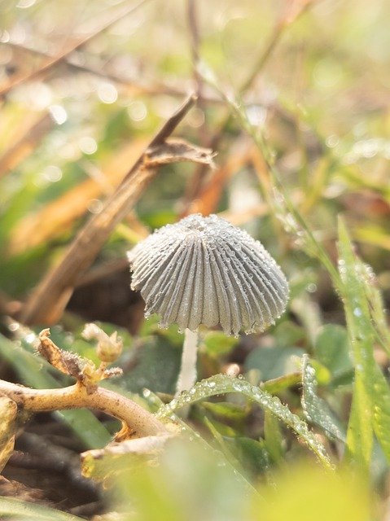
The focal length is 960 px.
Operator: Between the green leaf at [256, 397] and the dead leaf at [72, 203], what's closest to the camera?
Robot: the green leaf
Operator: Measure the curled dry leaf at [73, 363] to the mushroom stem at [188, 361], straight line. No need to be exact.
Robot: 1 inch
Operator: How long would a straight line from the dry brown stick at [95, 235] to the dead leaf at [72, 203] be? No need to be exact.
Robot: 1 inch
Operator: So how far away from us is the mushroom stem at [188, 361] in this picture? No need to be exact.
Robot: 5 inches
